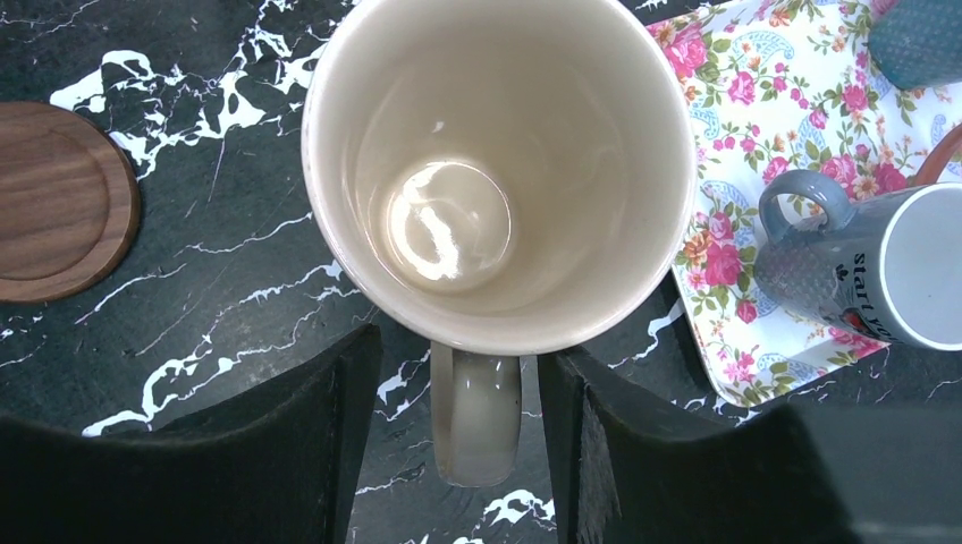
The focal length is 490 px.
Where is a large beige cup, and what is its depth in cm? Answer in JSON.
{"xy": [499, 144], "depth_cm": 15.4}
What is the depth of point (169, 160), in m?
0.232
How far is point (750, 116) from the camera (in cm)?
28.3
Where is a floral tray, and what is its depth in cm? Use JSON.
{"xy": [796, 107], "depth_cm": 28.8}
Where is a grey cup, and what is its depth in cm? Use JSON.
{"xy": [857, 266], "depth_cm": 20.3}
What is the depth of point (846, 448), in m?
0.032
